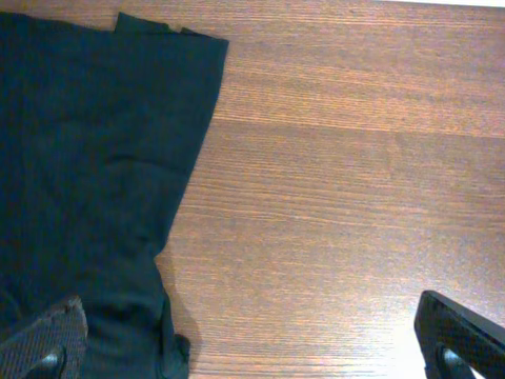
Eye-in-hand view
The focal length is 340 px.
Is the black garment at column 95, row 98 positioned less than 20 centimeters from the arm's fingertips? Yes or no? no
